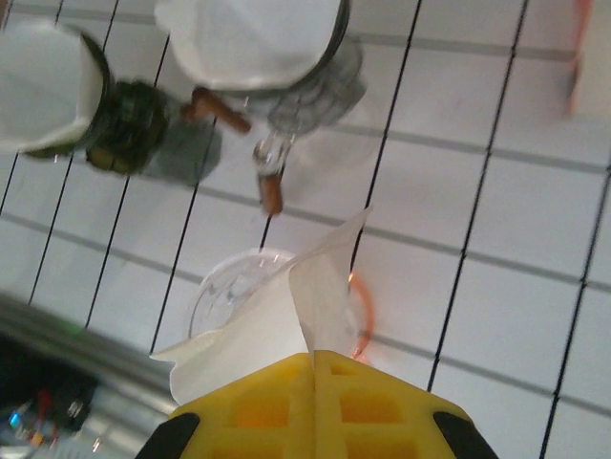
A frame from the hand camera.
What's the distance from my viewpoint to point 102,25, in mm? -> Seen from the camera, point 102,25 lies at a depth of 509 mm.
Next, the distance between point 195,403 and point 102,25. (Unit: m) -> From point 195,403 to point 102,25 it is 0.600 m.
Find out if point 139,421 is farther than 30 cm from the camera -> Yes
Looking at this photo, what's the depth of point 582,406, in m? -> The depth of point 582,406 is 0.314 m.
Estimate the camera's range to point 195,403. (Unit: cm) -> From the viewpoint of this photo, point 195,403 is 6.7 cm away.
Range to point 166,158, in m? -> From the viewpoint of this photo, point 166,158 is 0.422 m away.
